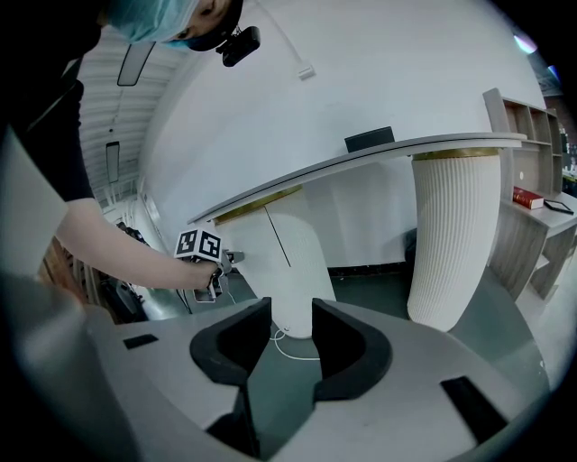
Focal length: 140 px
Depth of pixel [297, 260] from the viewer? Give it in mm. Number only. 480
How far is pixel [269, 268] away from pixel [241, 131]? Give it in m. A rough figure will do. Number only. 0.92
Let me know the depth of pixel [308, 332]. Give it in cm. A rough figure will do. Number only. 58
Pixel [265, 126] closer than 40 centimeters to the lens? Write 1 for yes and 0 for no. 0
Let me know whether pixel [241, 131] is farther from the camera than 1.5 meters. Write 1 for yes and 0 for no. 0
